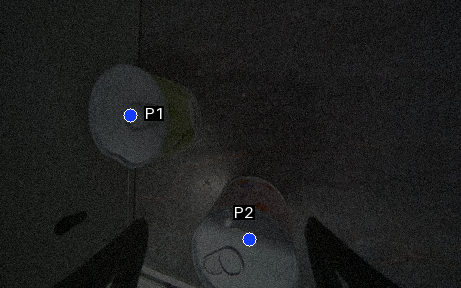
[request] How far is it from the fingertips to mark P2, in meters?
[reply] 0.026
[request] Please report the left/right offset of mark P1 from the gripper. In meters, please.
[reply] 0.074 left
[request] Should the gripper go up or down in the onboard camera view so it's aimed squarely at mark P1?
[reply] up
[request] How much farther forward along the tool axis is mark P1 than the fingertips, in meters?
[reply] 0.059
